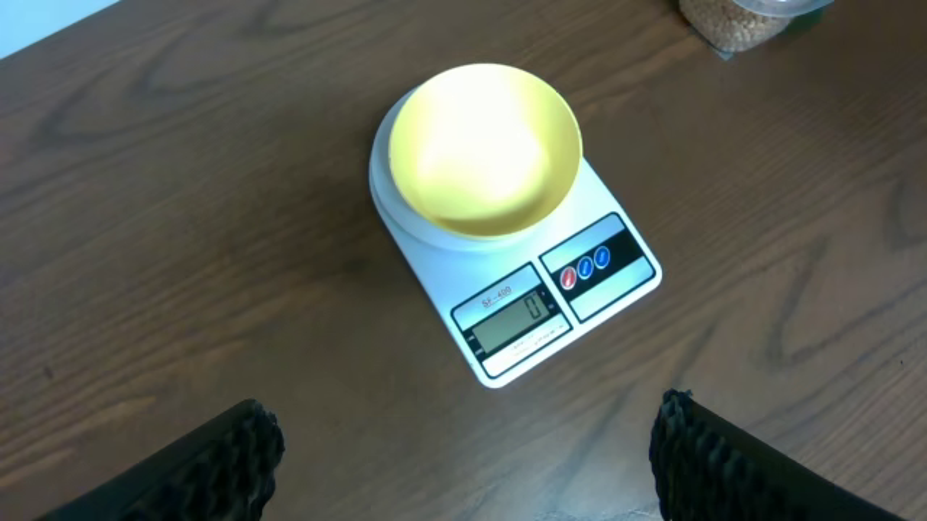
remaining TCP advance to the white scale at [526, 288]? 216 mm
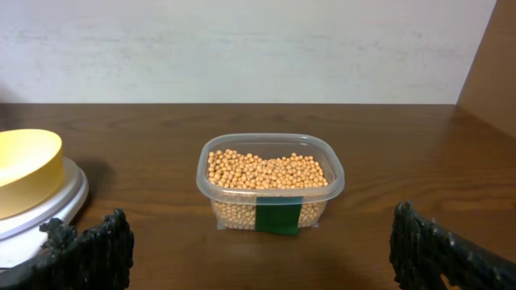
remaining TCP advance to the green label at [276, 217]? 145 mm
